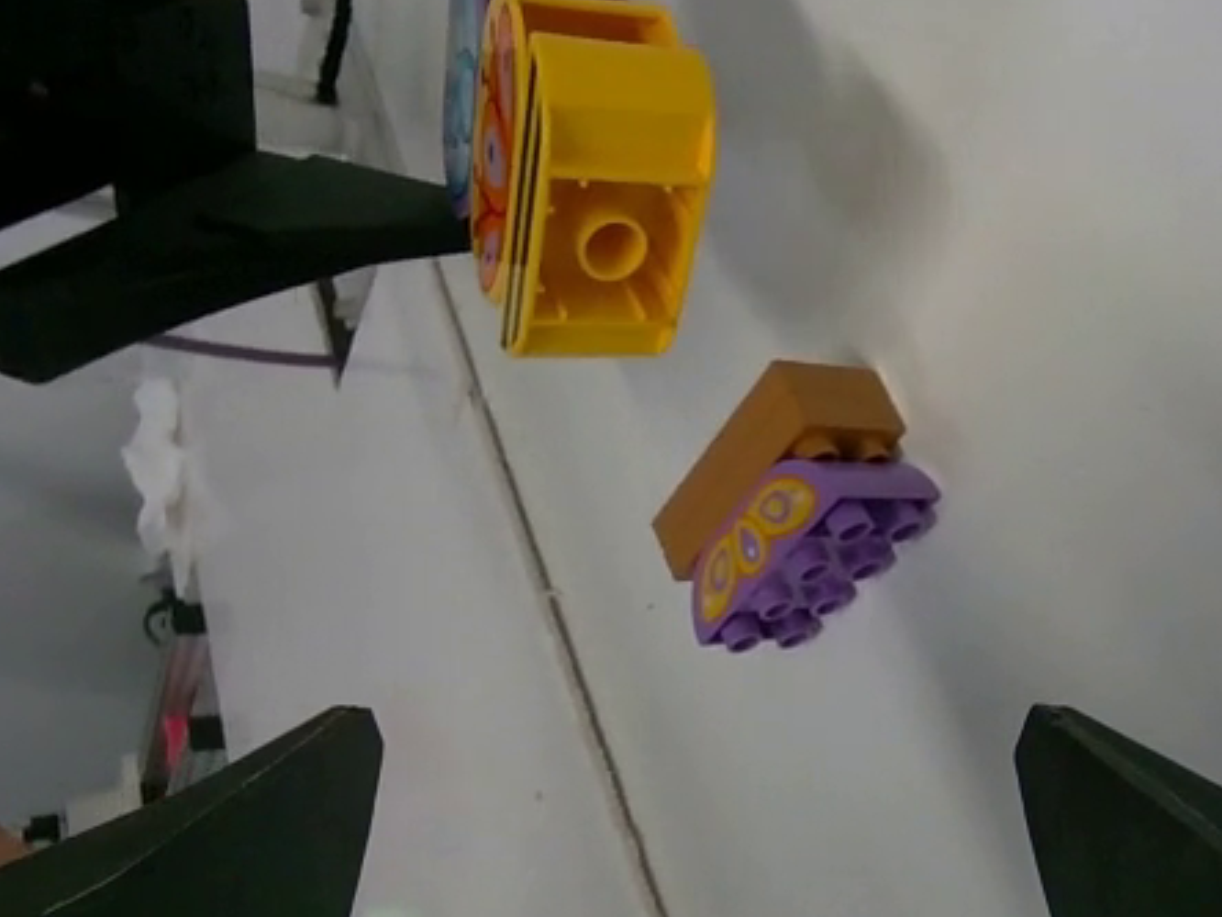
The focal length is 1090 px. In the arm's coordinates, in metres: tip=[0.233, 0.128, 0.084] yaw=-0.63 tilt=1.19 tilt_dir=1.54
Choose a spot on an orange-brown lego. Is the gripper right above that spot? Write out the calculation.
Orange-brown lego: at (807, 408)
Spot straight below the gripper: (1110, 704)
Error right in the image ≈ -0.055 m
Error up in the image ≈ 0.062 m
Image right, in the arm's axes = (cos(yaw), sin(yaw)) = (cos(-0.63), sin(-0.63)) = (0.808, -0.589)
Image up, in the arm's axes = (-sin(yaw), cos(yaw)) = (0.589, 0.808)
Move = error right × image right + error up × image up = -0.055 × (0.808, -0.589) + 0.062 × (0.589, 0.808) = (-0.008, 0.082) m
Target = tip + move = (0.233, 0.128) + (-0.008, 0.082) = (0.225, 0.210) m
Distance to move = √((-0.008)² + 0.082²) = 0.082 m
Lined up (within 0.02 m)? 0.082 ≥ 0.02, so no
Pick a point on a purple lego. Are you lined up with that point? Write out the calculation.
Purple lego: at (818, 530)
Spot straight below the gripper: (1110, 704)
Error right in the image ≈ -0.055 m
Error up in the image ≈ 0.035 m
Image right, in the arm's axes = (cos(yaw), sin(yaw)) = (cos(-0.63), sin(-0.63)) = (0.808, -0.589)
Image up, in the arm's axes = (-sin(yaw), cos(yaw)) = (0.589, 0.808)
Move = error right × image right + error up × image up = -0.055 × (0.808, -0.589) + 0.035 × (0.589, 0.808) = (-0.024, 0.061) m
Target = tip + move = (0.233, 0.128) + (-0.024, 0.061) = (0.209, 0.189) m
Distance to move = √((-0.024)² + 0.061²) = 0.066 m
Lined up (within 0.02 m)? 0.066 ≥ 0.02, so no
